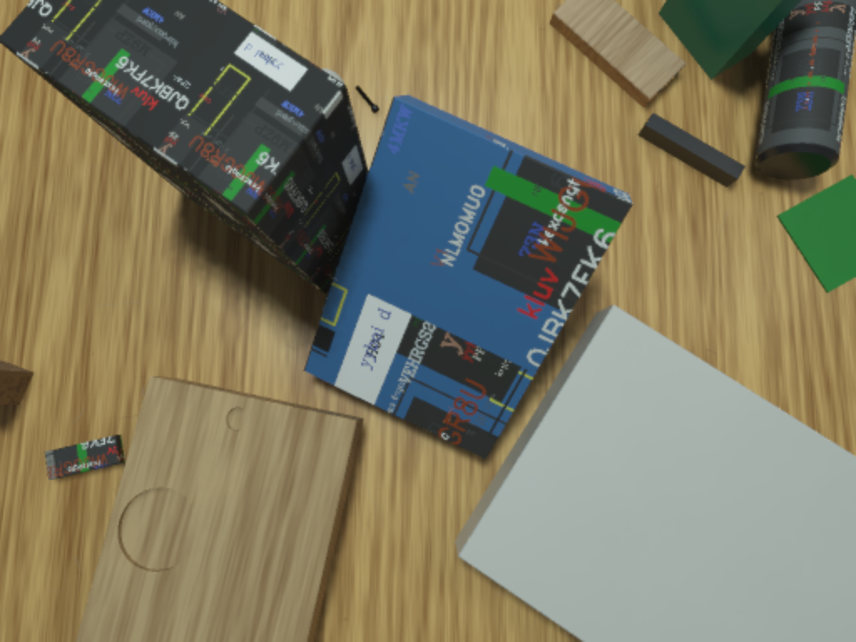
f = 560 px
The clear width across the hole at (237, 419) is 1.6 centimetres.
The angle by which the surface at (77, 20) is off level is 0 degrees.
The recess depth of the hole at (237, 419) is 0.3 centimetres.
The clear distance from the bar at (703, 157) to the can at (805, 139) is 0.9 centimetres.
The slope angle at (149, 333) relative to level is 0 degrees.
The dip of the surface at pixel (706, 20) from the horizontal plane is 90 degrees.
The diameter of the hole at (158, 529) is 5.3 centimetres.
